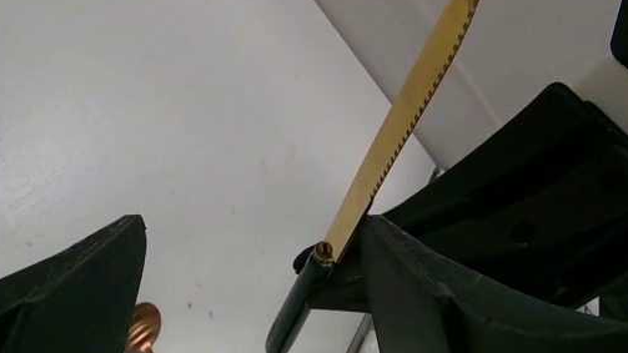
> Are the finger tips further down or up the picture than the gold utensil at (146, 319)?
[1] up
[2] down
[1] up
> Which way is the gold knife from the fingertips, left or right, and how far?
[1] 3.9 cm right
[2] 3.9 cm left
[1] 3.9 cm right
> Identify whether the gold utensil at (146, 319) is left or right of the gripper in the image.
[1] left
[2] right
[1] left
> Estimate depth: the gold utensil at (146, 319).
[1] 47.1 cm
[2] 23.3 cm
[1] 47.1 cm
